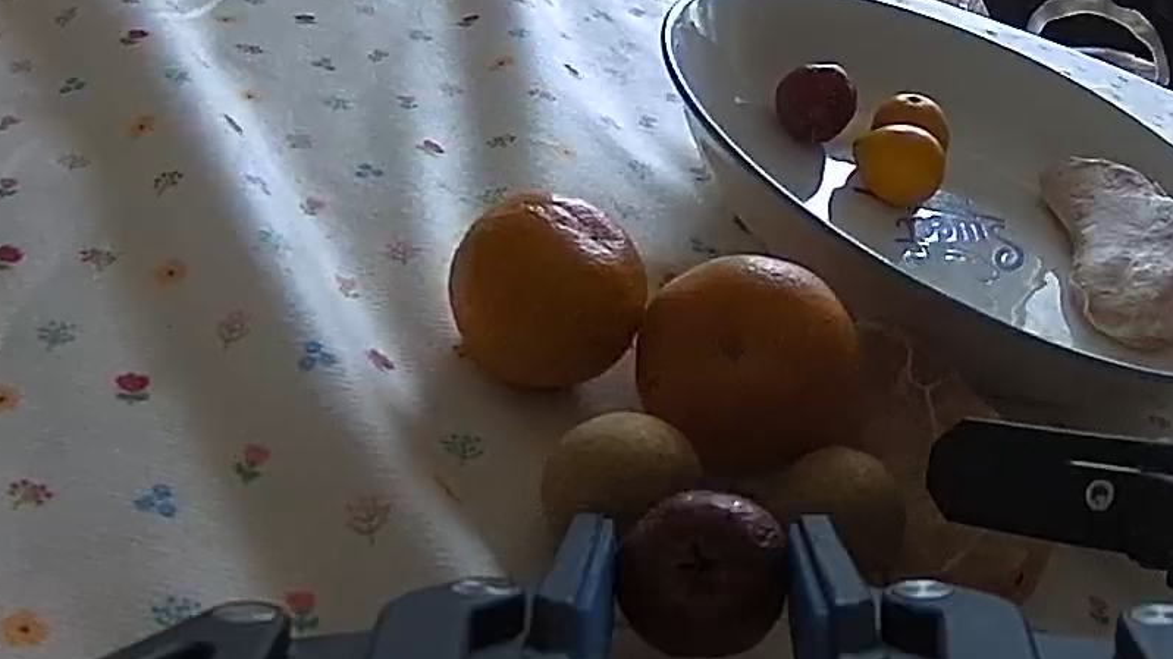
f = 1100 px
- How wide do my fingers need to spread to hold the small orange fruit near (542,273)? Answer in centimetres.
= 3.8
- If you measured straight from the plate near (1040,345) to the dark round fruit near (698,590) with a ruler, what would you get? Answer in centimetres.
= 11.7
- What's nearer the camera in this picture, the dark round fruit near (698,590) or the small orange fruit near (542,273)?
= dark round fruit
